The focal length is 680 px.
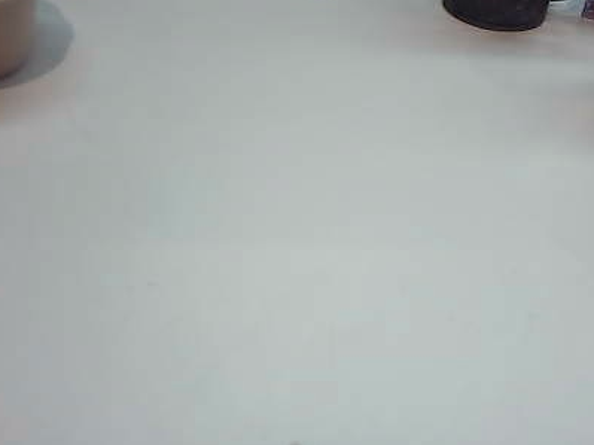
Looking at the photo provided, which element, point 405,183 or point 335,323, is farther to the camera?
point 405,183

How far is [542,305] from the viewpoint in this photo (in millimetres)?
256

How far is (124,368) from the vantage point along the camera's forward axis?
232 mm

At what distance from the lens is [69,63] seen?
378mm

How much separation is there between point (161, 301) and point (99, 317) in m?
0.022

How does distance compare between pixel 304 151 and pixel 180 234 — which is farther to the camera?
pixel 304 151

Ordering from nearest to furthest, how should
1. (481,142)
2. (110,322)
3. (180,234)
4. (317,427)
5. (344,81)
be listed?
(317,427), (110,322), (180,234), (481,142), (344,81)

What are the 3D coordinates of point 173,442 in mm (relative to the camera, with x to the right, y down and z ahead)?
(-37, 67, 211)

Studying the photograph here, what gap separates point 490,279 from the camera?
0.876ft

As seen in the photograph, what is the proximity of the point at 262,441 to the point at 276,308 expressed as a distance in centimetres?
5.4

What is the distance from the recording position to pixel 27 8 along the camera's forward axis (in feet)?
1.121

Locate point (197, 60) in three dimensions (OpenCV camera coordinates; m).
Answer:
(-0.055, -0.091, 0.388)

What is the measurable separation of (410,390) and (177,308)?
8.8 cm

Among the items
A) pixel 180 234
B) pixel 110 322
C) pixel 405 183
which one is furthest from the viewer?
pixel 405 183

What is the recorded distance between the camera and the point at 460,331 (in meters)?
0.246

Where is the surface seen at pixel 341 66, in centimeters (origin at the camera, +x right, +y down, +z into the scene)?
(2.6, -9.1, 39.1)

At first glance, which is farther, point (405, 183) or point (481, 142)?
point (481, 142)

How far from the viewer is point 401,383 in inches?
8.99

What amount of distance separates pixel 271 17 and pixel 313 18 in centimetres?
2.7

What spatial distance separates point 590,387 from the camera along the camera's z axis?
8.99 inches

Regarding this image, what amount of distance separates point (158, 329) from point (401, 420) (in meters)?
0.090

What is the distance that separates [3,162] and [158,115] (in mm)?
73

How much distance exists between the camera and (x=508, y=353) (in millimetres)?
239
